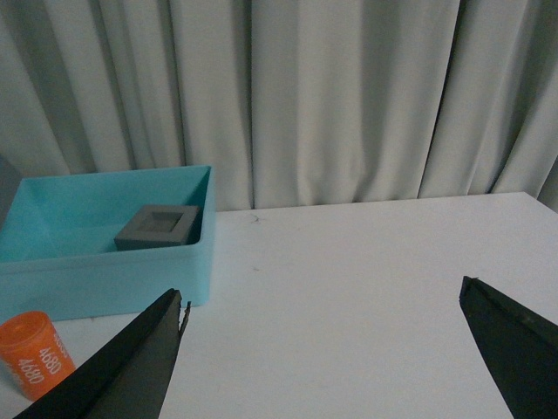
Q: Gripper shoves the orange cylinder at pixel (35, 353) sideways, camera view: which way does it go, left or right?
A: left
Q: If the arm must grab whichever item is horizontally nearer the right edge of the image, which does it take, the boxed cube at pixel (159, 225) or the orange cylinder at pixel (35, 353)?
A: the boxed cube
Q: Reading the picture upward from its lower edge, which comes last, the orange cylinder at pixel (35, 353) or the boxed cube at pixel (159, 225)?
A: the boxed cube
